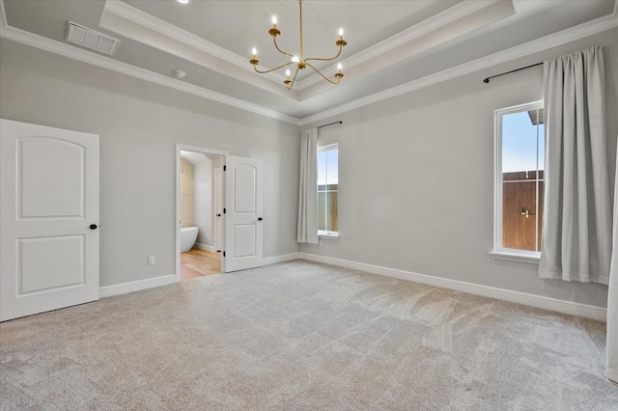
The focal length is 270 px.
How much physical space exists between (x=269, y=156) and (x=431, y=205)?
3.08 meters

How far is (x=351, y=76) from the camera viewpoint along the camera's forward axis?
4.06 meters

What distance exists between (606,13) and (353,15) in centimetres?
245

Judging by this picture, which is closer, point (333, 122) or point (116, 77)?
point (116, 77)

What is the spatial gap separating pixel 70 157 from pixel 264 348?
120 inches

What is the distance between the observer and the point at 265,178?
5332 mm

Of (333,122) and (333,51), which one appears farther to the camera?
(333,122)

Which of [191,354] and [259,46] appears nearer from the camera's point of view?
[191,354]

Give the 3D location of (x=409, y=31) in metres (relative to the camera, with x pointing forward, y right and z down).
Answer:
(3.34, 1.24, -2.13)

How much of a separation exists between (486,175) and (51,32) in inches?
206

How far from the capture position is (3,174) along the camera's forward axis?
2748mm

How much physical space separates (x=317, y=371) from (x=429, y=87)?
392 cm

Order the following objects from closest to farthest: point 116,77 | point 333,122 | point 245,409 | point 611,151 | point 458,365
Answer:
1. point 245,409
2. point 458,365
3. point 611,151
4. point 116,77
5. point 333,122

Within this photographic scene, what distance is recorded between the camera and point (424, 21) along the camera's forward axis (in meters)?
3.19

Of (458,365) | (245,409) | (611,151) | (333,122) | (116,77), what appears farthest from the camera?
(333,122)

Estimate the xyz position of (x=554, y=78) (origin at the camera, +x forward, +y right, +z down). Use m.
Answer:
(2.93, 2.63, -1.36)

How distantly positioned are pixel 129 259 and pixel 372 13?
4.29 m

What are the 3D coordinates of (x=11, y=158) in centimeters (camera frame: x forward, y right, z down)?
(279, -304, -48)

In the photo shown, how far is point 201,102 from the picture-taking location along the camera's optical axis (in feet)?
14.3

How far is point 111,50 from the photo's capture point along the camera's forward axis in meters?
3.23

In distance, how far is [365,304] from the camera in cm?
321

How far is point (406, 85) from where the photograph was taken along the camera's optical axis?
4.16m

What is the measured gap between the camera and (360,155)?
4820mm
